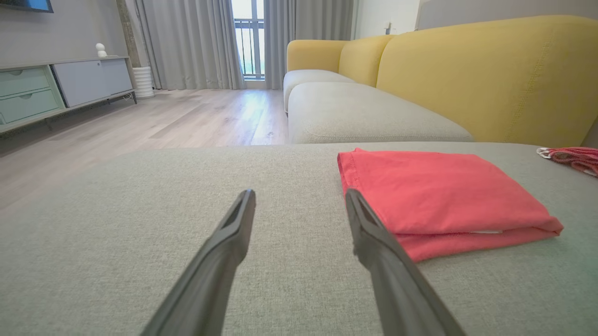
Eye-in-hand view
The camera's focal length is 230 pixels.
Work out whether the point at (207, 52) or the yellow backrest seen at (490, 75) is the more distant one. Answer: point at (207, 52)
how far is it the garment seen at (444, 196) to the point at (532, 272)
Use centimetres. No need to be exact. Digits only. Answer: 10
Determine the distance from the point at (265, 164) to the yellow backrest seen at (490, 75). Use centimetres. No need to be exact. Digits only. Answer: 77
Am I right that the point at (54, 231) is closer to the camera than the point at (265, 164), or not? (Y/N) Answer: Y.
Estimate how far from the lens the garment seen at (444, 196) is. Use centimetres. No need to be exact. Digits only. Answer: 23
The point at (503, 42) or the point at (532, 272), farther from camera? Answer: point at (503, 42)
